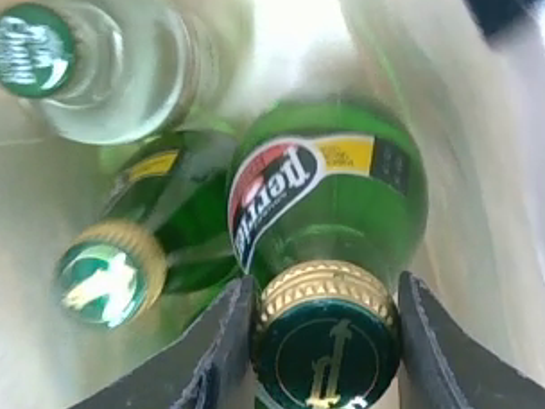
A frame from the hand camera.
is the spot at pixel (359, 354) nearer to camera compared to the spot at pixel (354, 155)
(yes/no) Yes.
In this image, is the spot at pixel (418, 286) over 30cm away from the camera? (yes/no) No.
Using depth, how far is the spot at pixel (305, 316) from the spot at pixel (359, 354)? 1.2cm.
